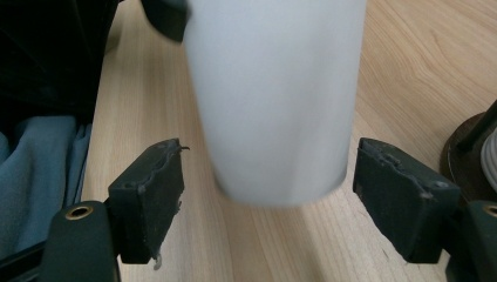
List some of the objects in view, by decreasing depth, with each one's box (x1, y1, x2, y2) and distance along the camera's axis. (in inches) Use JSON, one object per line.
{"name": "blue cloth", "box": [0, 116, 91, 258], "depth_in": 7.8}
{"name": "white coiled object", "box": [481, 128, 497, 192], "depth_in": 5.9}

